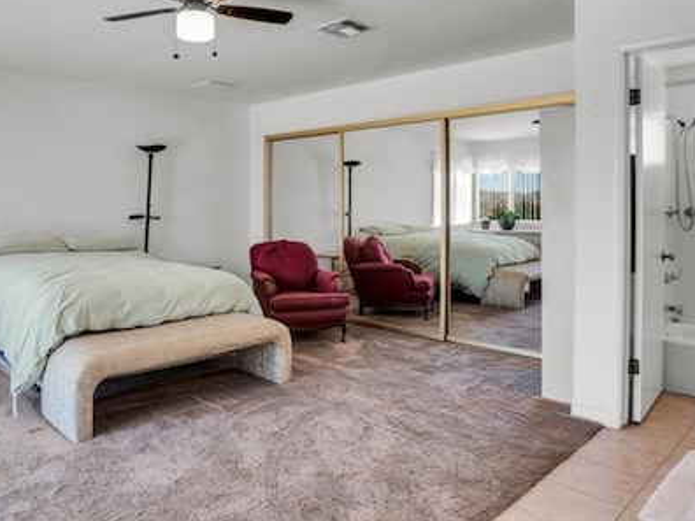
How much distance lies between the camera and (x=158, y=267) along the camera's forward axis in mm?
3963

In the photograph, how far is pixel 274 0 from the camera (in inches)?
126

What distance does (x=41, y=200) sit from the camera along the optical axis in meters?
4.92

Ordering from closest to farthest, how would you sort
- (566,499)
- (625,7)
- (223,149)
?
(566,499), (625,7), (223,149)

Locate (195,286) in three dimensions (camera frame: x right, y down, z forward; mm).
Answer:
(-1030, 177, 3664)

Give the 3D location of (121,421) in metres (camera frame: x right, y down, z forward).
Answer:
(-1.29, 0.92, 3.08)

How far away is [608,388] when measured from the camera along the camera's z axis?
11.1 feet

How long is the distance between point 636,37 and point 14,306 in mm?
3853

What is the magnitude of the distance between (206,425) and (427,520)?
4.39ft

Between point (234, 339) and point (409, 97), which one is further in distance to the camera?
point (409, 97)

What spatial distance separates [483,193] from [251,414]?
10.00 feet

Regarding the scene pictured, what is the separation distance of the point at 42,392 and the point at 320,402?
1633 mm

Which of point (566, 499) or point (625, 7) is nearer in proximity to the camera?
point (566, 499)

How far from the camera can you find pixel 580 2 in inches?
130

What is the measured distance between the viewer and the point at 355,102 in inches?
225

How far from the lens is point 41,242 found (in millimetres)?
4589

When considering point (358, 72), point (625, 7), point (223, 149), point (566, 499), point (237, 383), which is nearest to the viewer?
point (566, 499)

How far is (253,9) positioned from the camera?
9.03 feet

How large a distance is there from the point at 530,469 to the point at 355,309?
3364mm

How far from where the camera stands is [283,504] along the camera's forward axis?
2.35 m

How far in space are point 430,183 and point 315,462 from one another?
319 cm

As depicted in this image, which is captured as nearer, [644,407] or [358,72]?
[644,407]

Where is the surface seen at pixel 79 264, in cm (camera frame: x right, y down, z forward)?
(-198, 3, 389)
